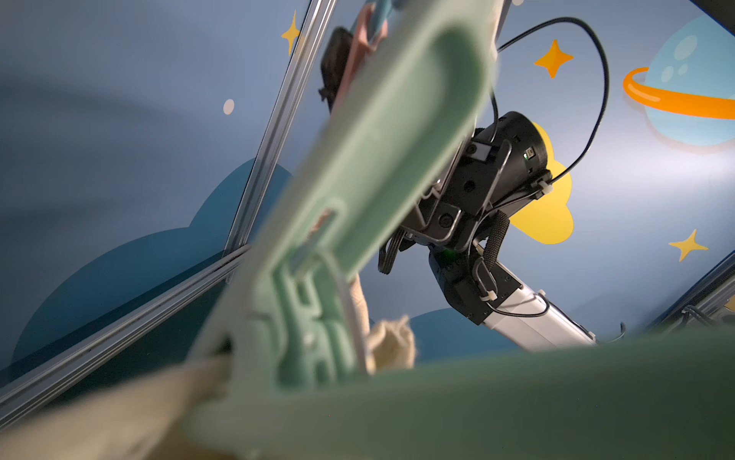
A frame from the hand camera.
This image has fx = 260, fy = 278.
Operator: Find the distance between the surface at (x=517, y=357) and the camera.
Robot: approximately 4.0cm
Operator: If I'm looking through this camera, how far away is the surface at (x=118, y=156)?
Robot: approximately 28.6cm
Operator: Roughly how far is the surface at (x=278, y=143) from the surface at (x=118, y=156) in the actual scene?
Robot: approximately 33.7cm
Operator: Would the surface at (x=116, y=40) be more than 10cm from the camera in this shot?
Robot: yes
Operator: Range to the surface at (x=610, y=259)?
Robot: approximately 60.6cm
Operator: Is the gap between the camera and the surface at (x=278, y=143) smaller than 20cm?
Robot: no
